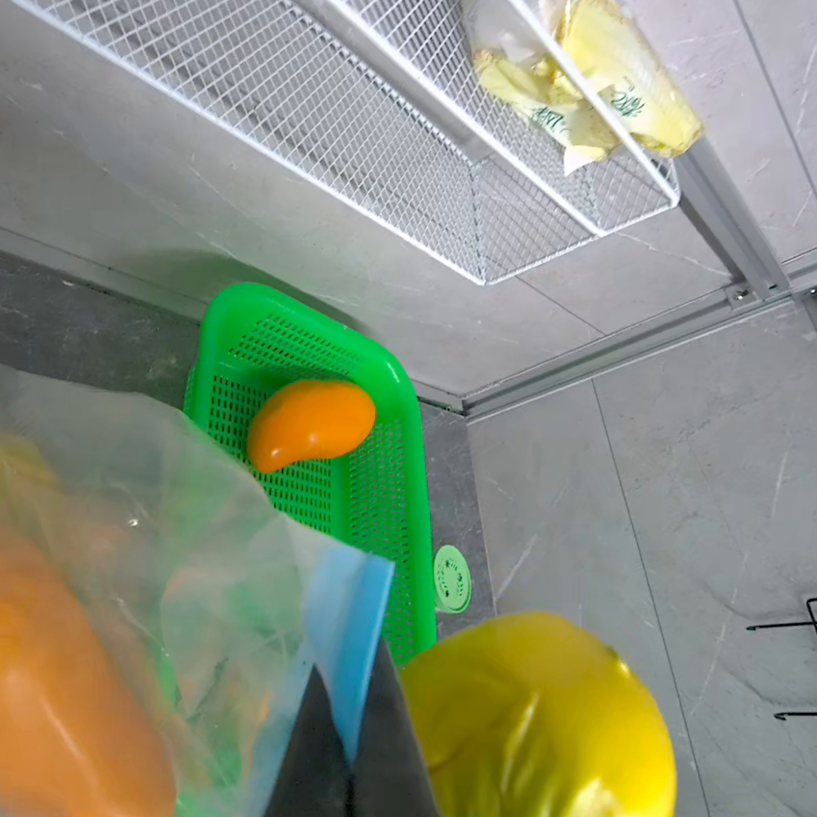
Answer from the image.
the orange mango @ (316, 415) width, estimated: 7.2 cm
depth at the orange mango @ (316, 415): 52.4 cm
